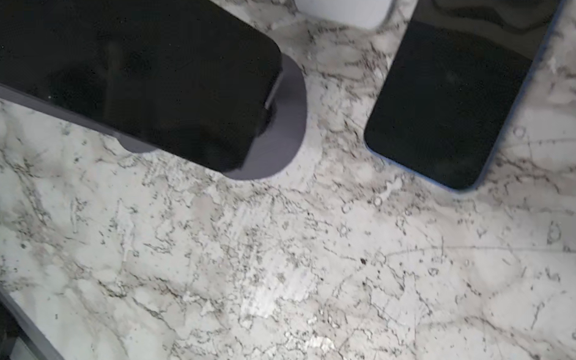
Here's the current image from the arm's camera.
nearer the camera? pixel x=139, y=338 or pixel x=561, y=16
Pixel x=561, y=16.
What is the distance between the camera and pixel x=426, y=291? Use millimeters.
213 millimetres.
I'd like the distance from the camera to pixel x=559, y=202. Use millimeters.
183 millimetres.
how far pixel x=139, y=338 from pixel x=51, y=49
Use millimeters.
206 millimetres.
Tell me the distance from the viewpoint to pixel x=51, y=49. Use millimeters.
191 millimetres.
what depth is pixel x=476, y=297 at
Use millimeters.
199 millimetres.
